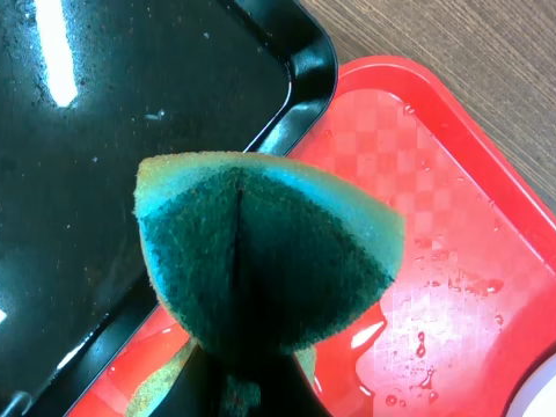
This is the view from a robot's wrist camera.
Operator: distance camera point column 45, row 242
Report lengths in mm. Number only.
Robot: 180
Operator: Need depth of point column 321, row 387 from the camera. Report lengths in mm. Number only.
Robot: 239
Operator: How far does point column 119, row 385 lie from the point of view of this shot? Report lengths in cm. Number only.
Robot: 20.5
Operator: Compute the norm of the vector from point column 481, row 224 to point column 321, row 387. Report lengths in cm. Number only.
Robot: 14.3
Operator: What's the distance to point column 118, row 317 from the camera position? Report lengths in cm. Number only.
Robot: 19.5
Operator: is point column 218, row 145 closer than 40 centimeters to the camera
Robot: Yep.
